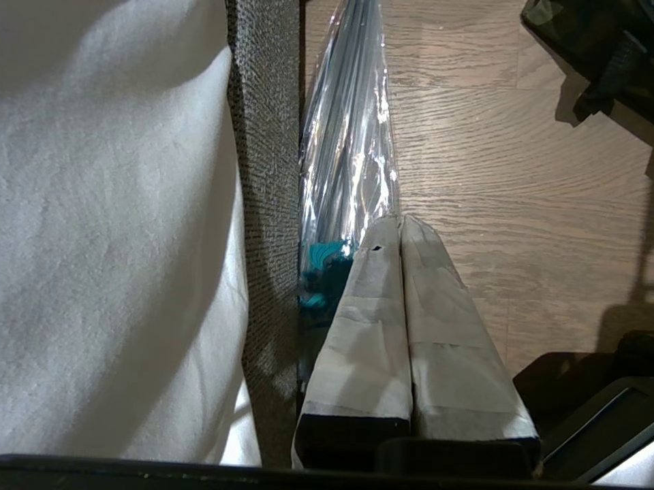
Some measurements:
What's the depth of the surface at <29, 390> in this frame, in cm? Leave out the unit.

9.4

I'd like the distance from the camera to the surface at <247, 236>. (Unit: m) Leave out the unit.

0.267

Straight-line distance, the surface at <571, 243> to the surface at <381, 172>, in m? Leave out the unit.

0.260

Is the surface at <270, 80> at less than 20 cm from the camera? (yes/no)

No.

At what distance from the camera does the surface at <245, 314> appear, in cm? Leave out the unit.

22.9

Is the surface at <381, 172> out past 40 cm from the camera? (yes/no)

Yes.

